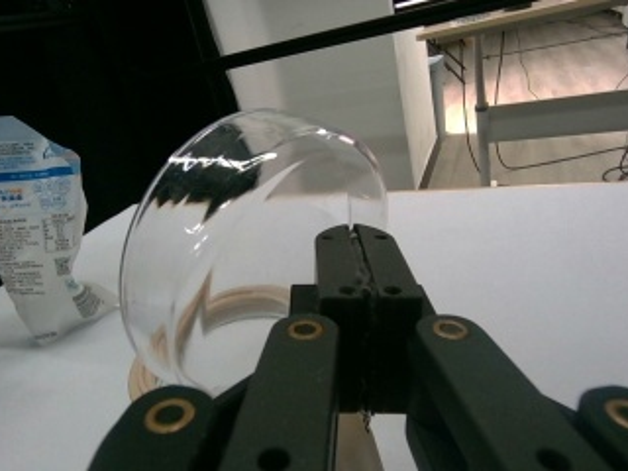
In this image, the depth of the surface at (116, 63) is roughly 134.4 centimetres.
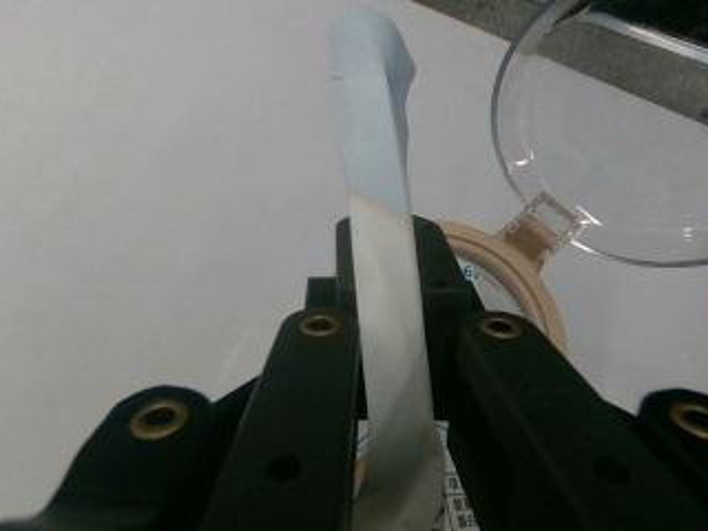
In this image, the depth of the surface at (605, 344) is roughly 25.8 centimetres.
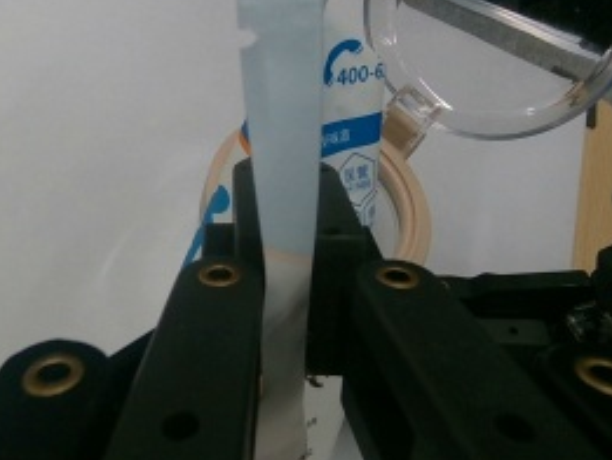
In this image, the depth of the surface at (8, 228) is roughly 23.0 centimetres.
